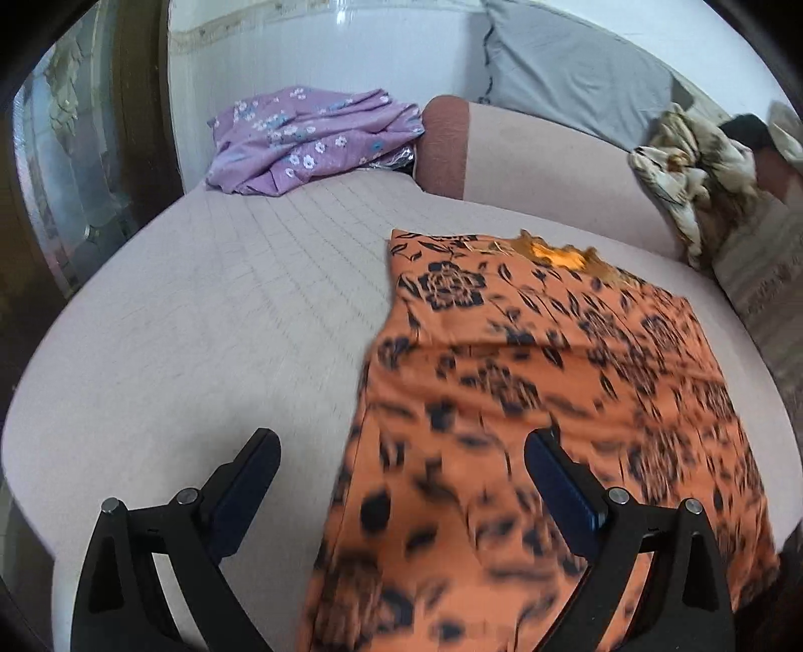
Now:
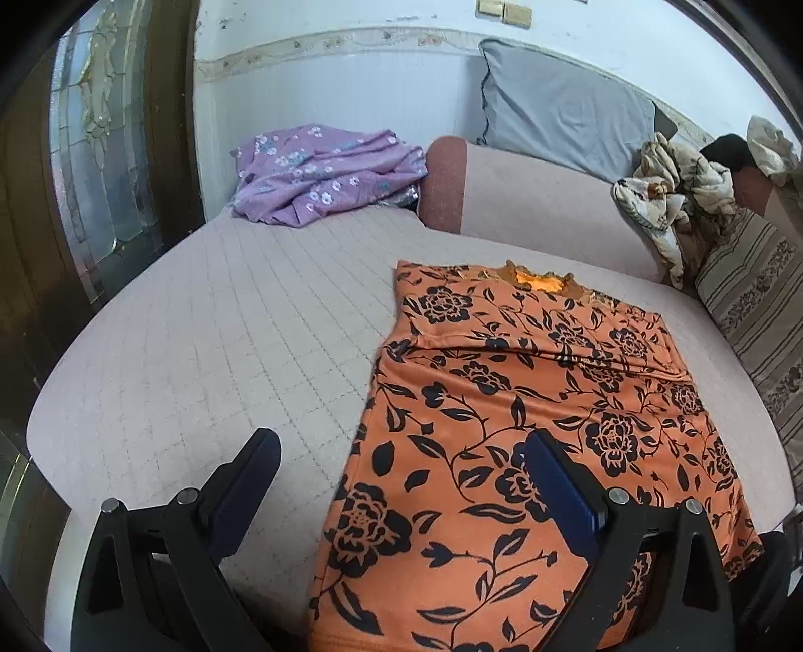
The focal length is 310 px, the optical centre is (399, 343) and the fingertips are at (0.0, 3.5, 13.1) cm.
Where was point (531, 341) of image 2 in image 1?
[560, 334]
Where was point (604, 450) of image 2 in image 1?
[645, 475]
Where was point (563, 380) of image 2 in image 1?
[597, 384]
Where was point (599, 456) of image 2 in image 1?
[640, 483]
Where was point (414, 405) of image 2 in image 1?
[415, 429]
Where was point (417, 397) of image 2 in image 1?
[419, 416]
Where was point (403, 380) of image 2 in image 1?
[400, 394]
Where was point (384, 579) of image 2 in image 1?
out of view
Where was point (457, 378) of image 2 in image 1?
[472, 388]
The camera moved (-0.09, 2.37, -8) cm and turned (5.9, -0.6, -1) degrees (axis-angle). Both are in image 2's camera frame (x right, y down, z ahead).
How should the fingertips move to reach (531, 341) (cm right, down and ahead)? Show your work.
Same point in image 1: (560, 334)
Lens distortion: too large to triangulate
Depth by eye: about 33.5 cm
Right of the camera: about 15.2 cm
Down from the camera: about -0.2 cm
Offset = (right, down, depth) - fingertips = (15.2, -0.2, 33.5) - (0.0, 3.5, 13.1) = (15.2, -3.7, 20.4) cm
Between the fingers? no
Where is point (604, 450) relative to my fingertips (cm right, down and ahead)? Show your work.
Same point in image 1: (645, 475)
Lens distortion: too large to triangulate
Depth by eye: about 23.3 cm
Right of the camera: about 19.4 cm
Down from the camera: about 10.1 cm
Offset = (right, down, depth) - fingertips = (19.4, 10.1, 23.3) - (0.0, 3.5, 13.1) = (19.4, 6.6, 10.2) cm
Between the fingers? no
